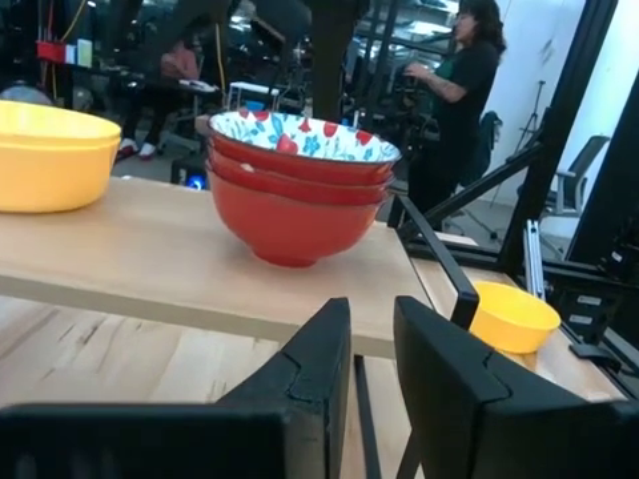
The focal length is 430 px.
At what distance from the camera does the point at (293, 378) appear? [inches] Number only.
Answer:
2.5
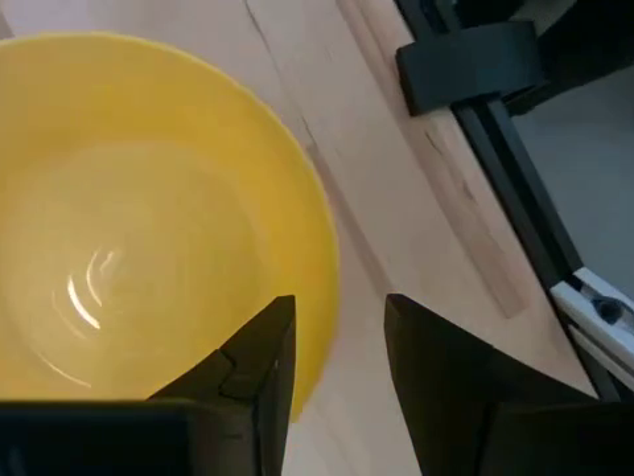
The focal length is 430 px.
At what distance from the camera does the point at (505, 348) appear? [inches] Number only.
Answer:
6.8
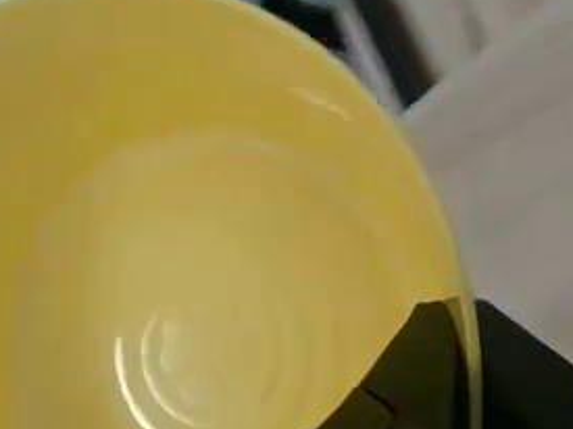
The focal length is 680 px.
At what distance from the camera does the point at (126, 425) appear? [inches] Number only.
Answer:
5.7
